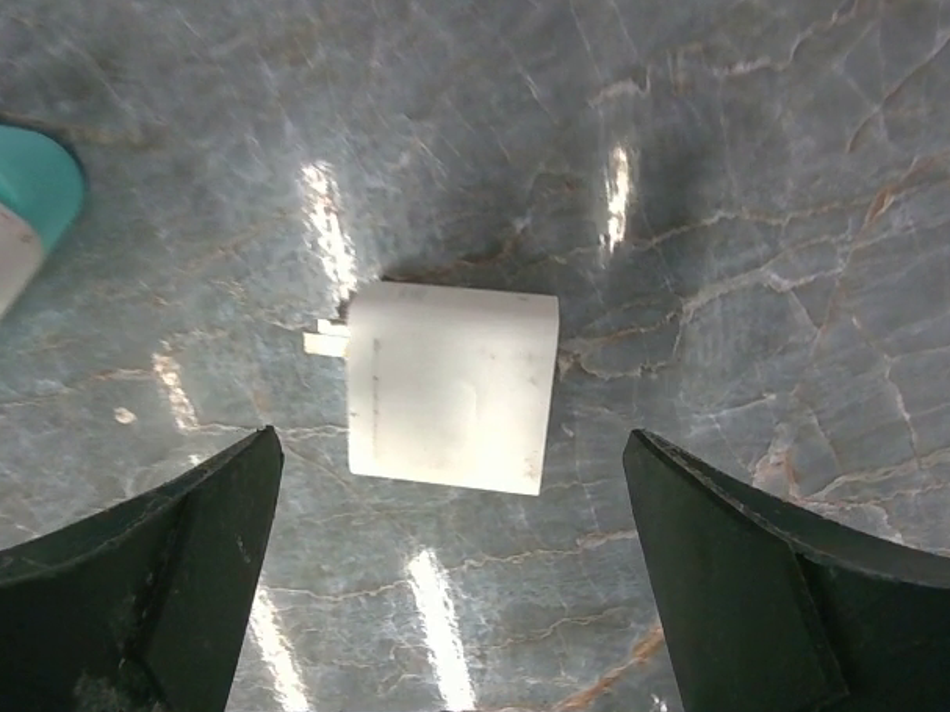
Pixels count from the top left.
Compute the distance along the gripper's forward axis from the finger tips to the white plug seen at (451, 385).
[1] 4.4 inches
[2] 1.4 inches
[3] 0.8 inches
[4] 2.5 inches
3
